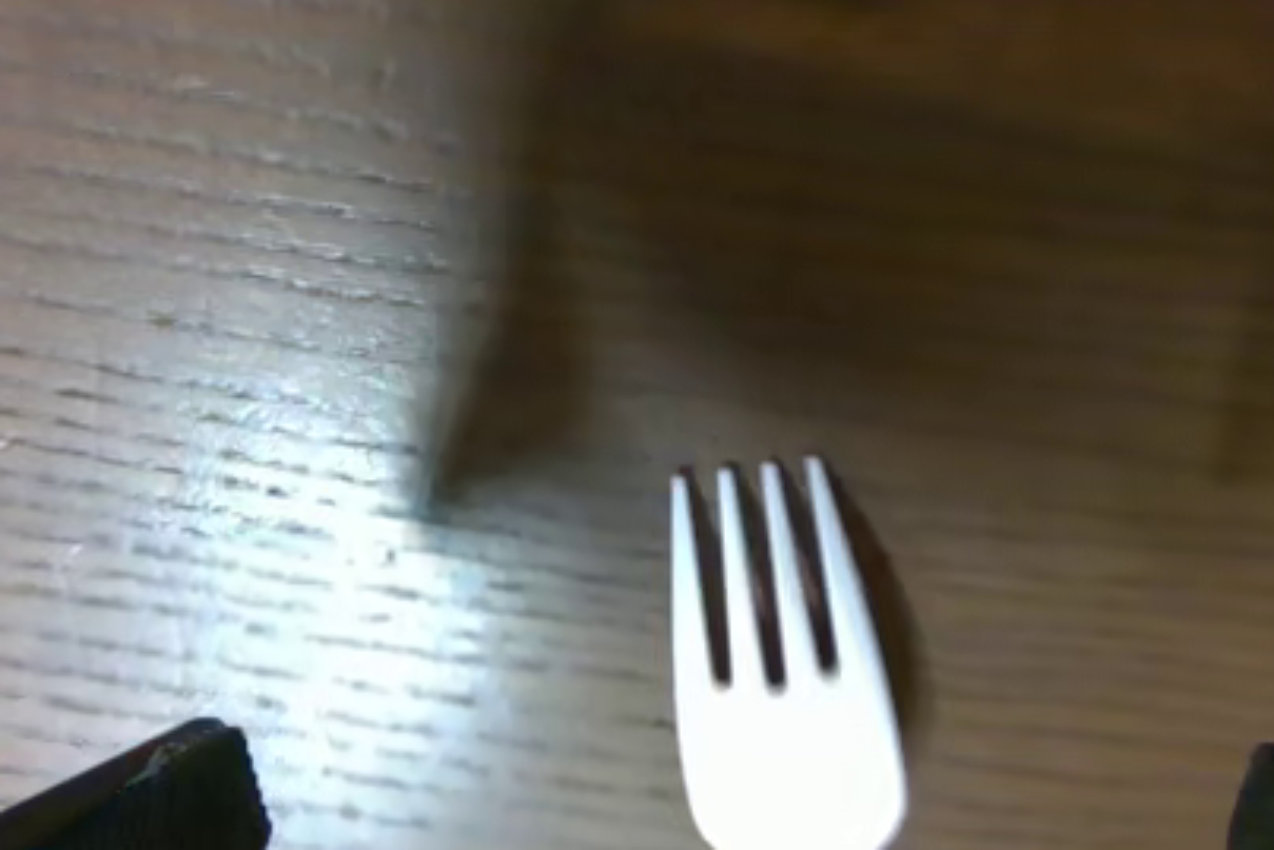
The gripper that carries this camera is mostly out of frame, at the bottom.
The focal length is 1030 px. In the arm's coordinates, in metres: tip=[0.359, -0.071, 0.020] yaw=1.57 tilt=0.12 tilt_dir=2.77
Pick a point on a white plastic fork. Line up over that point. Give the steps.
White plastic fork: at (785, 747)
Going straight down, the gripper lands at: (720, 677)
Error right in the image ≈ 0.007 m
Error up in the image ≈ -0.009 m
Image right, in the arm's axes = (cos(yaw), sin(yaw)) = (cos(1.57), sin(1.57)) = (0.001, 1.000)
Image up, in the arm's axes = (-sin(yaw), cos(yaw)) = (-1.000, 0.001)
Move = error right × image right + error up × image up = 0.007 × (0.001, 1.000) + (-0.009) × (-1.000, 0.001) = (0.009, 0.007) m
New position = tip + move = (0.359, -0.071) + (0.009, 0.007) = (0.368, -0.064) m
Distance to move = √(0.009² + 0.007²) = 0.011 m
Lined up already (within 0.02 m)? 0.011 < 0.02, so yes
